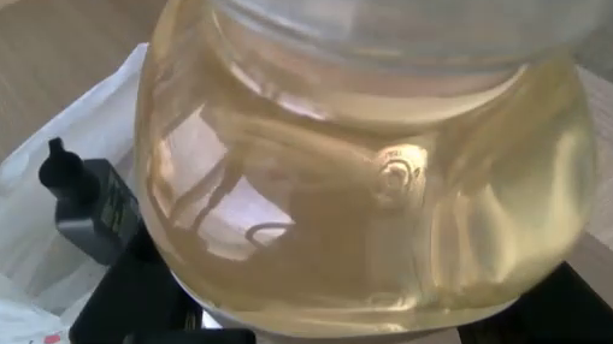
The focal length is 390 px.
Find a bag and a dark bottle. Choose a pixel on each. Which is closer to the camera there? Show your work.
Bag: pixel (12, 270), depth: about 36.4 cm
Dark bottle: pixel (95, 212), depth: about 31.4 cm
Depths: 31.4 < 36.4
Closer: dark bottle
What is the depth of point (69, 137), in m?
0.371
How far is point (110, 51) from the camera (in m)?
0.532
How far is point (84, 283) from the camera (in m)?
0.377
